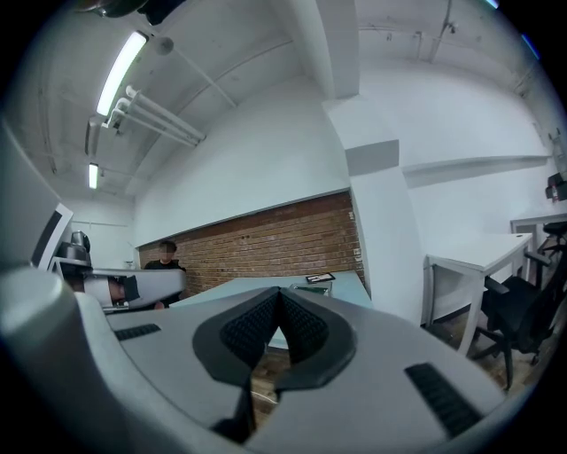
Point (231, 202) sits 136.9 centimeters from the camera.
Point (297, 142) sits 115.1 centimeters from the camera.
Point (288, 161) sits 116.7 centimeters from the camera.
